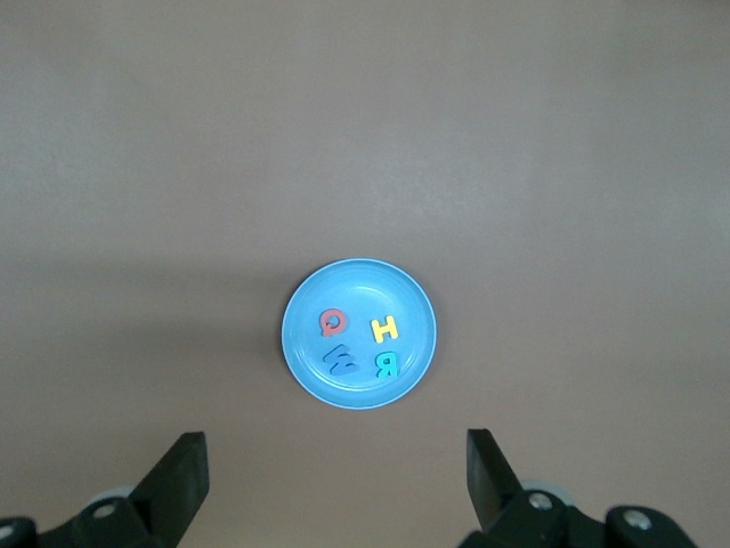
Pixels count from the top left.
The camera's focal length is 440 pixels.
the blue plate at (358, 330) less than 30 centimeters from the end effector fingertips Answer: No
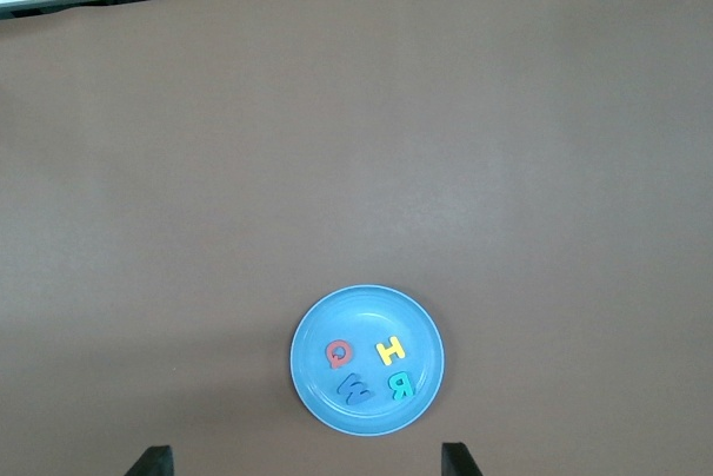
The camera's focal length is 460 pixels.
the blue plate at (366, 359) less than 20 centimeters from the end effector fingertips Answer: No
